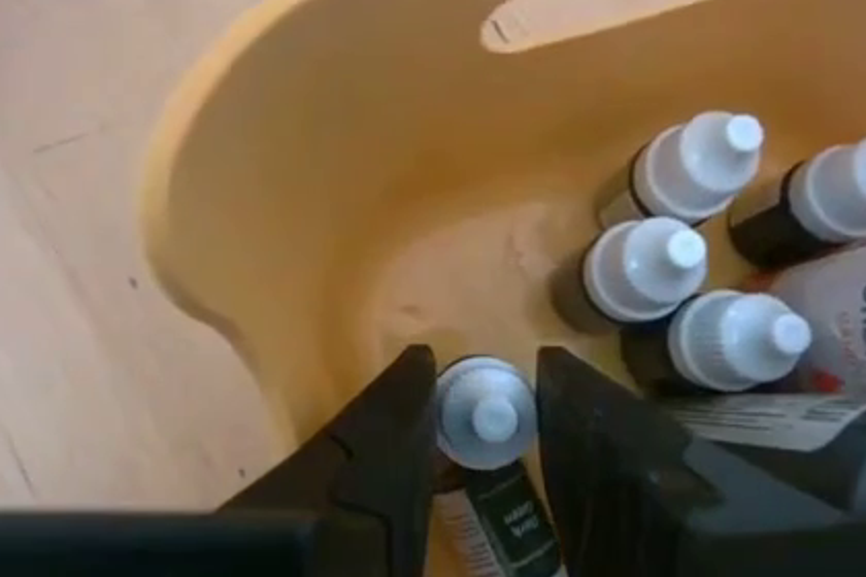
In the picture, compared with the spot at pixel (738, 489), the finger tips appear higher.
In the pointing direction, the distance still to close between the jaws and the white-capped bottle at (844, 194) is 2.0 cm.
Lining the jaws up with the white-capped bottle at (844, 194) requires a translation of 6.2 cm right and 2.8 cm up.
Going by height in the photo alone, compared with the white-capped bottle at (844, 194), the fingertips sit lower.
